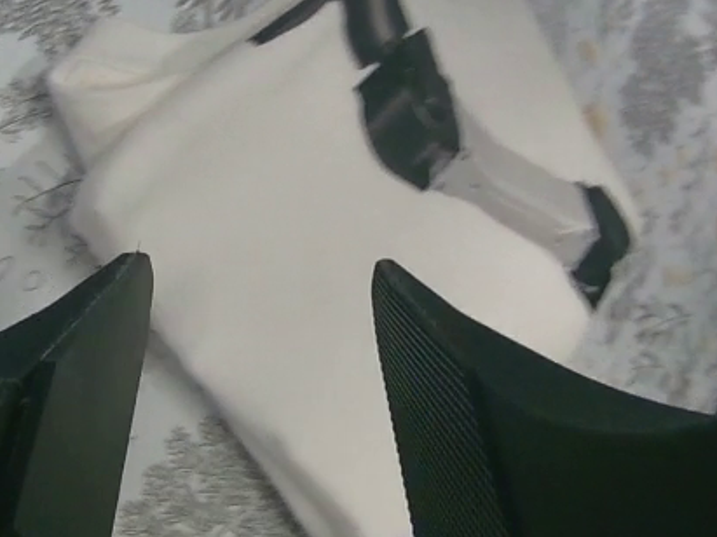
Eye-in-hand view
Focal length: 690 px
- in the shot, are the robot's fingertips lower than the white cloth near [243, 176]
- Yes.
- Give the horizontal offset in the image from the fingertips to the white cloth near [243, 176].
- 5 millimetres to the left.
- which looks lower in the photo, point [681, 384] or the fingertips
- Point [681, 384].
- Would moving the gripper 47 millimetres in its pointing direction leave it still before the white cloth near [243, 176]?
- Yes.
